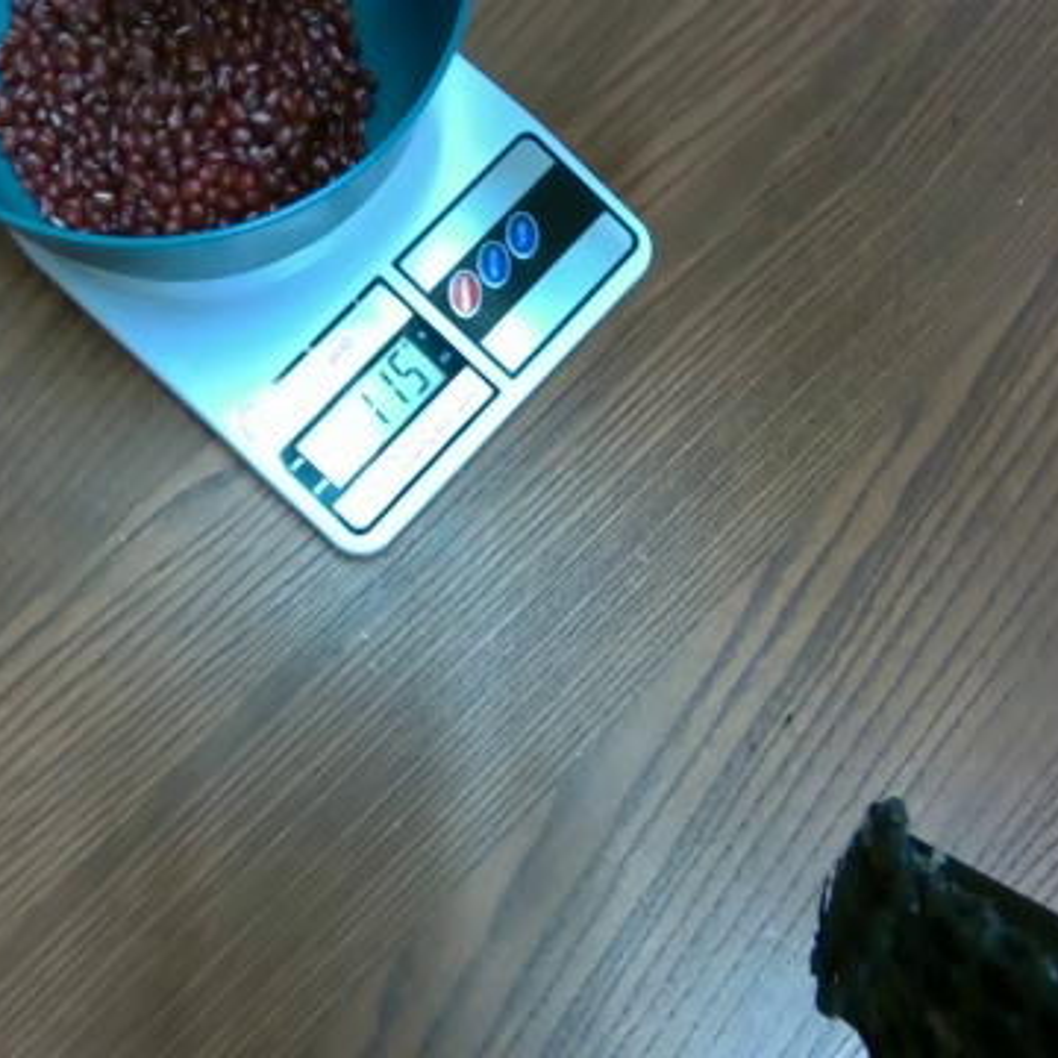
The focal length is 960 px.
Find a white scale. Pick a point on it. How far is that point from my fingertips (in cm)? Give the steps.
Where the fingertips would meet: pixel (383, 869), depth ≈ 9.5 cm
White scale: pixel (360, 354), depth ≈ 31.3 cm
Ahead = object depth - fingertip depth = 31.3 - 9.5 = 21.8 cm
Right of the fingertips ≈ -1.0 cm
Down from the fingertips ≈ -9.2 cm
Distance = √(ahead² + right² + down²) = √(21.8² + (-1.0)² + (-9.2)²) = 23.7 cm
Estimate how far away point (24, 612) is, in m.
0.316
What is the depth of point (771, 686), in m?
0.320
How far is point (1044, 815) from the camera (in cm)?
31.5
